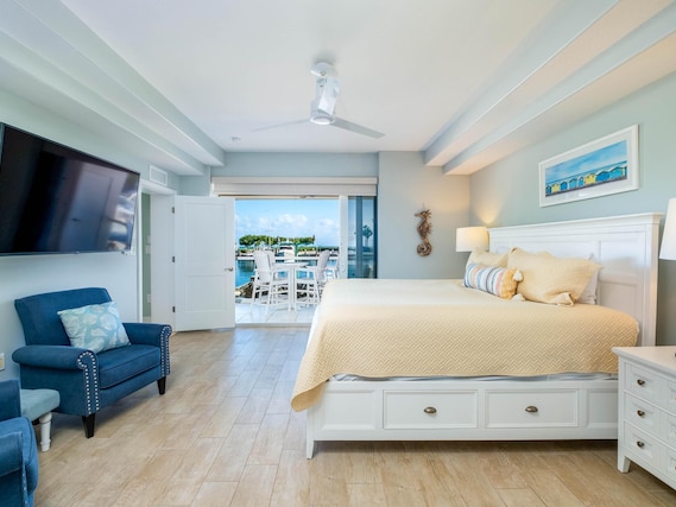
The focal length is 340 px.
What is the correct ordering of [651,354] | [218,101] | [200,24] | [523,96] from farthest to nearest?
[218,101] → [523,96] → [200,24] → [651,354]

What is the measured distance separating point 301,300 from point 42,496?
16.5 feet

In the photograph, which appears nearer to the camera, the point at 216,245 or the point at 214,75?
the point at 214,75

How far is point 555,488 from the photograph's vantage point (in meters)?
1.69

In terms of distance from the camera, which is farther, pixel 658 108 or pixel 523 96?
pixel 523 96

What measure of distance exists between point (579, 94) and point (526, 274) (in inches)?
50.3

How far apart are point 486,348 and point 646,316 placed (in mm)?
1037

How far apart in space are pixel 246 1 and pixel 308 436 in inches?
97.3

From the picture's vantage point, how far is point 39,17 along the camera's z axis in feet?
5.79

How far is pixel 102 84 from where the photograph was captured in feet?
7.82

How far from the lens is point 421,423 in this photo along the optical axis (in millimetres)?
1945

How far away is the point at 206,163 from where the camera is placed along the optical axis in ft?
15.8

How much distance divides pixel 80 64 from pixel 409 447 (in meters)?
3.16

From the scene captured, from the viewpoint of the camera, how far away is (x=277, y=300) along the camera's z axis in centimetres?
667

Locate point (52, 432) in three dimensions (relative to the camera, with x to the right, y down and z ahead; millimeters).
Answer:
(-1873, 1178, 2196)

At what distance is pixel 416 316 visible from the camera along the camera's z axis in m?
1.96

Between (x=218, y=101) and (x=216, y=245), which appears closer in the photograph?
(x=218, y=101)

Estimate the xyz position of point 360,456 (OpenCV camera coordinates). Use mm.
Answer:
(130, 1182, 1957)

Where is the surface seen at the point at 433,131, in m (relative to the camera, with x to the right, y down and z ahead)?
(1.14, -1.47, 4.05)

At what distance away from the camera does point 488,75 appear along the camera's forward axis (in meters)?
2.71

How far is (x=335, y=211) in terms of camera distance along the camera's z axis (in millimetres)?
10148

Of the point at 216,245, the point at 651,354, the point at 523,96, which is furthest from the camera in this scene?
the point at 216,245

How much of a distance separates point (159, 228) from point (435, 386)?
4.21 m
